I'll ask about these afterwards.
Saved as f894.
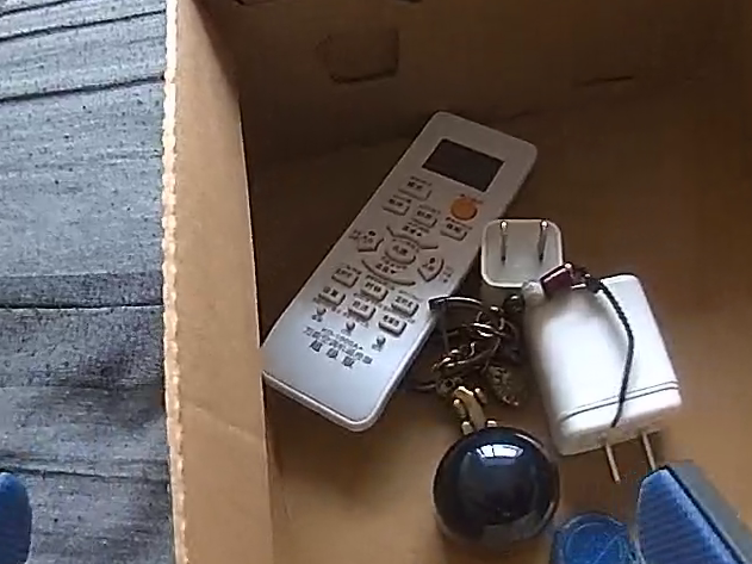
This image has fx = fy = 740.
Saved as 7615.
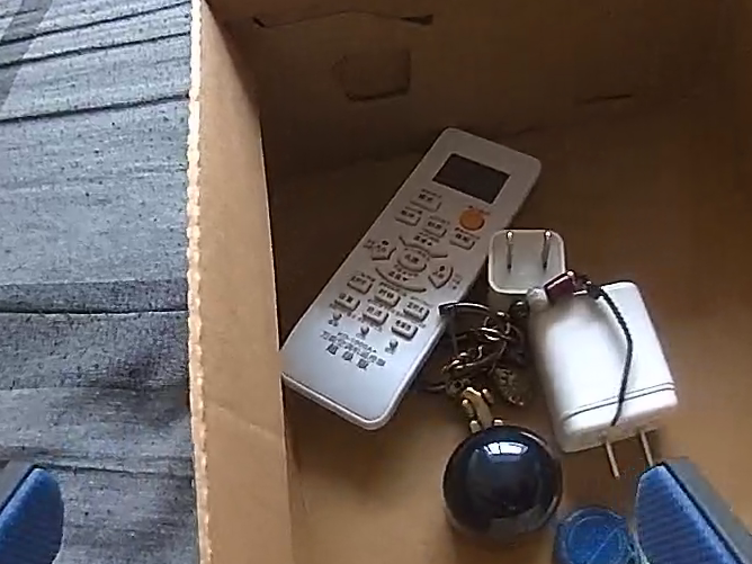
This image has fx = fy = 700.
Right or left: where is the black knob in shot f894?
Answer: right
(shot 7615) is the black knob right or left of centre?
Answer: right
